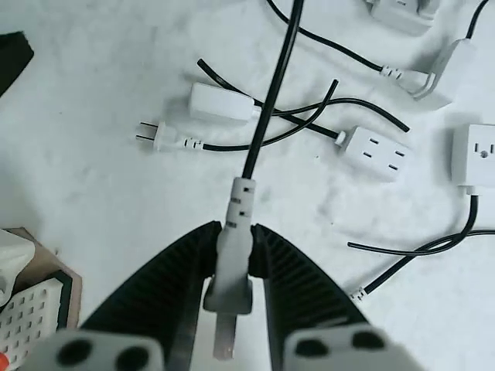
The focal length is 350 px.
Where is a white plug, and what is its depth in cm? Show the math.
Position in the image: (212, 103)
Endpoints: (221, 121), (228, 89)
Size in the image = sqrt((228 - 221)^2 + (121 - 89)^2) = 33 px
True size: about 2.5 cm
Distance = focal length * true size / size in the image = 350 * 2.5 / 33 = 26.5 cm
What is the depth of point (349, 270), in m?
0.285
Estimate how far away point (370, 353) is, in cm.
7.4
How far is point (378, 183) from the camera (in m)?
0.291
